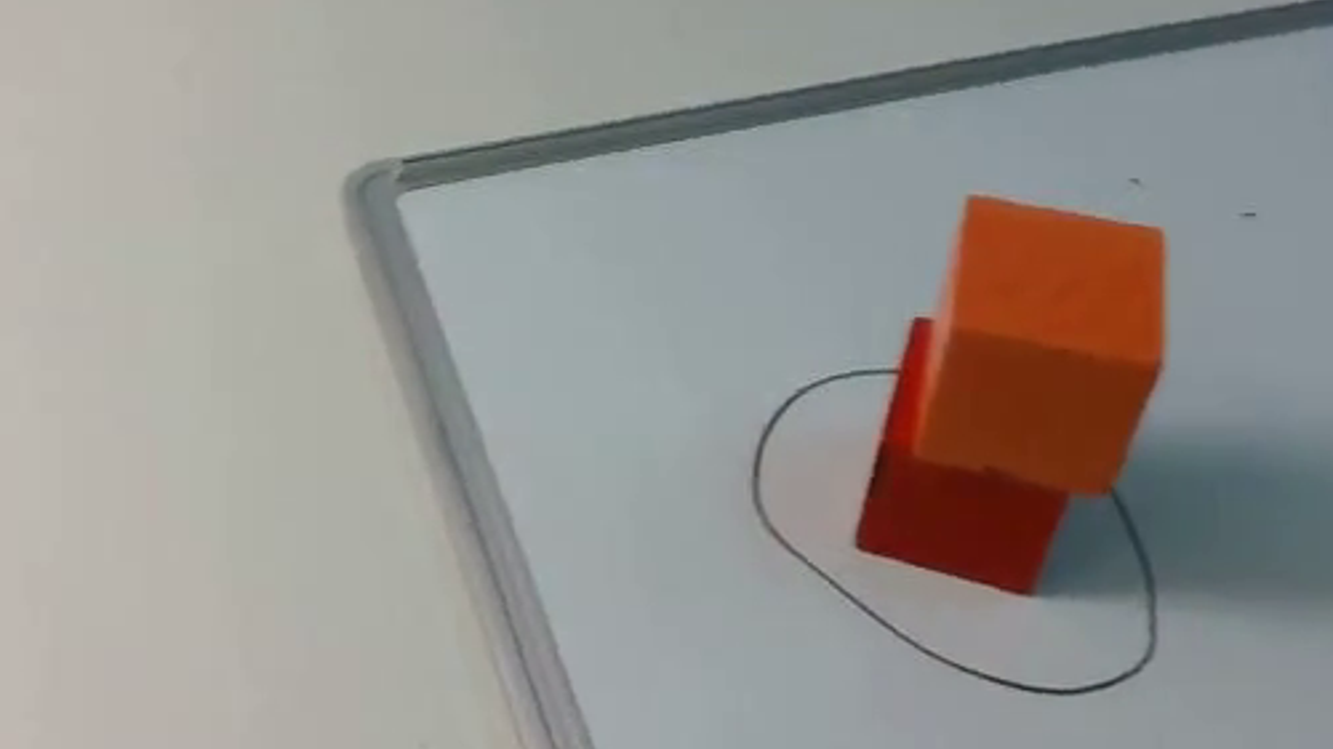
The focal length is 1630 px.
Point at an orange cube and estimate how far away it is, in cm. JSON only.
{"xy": [1049, 334], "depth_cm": 39.0}
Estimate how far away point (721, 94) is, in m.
0.63
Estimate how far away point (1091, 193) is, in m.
0.58
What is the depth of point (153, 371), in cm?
53.3
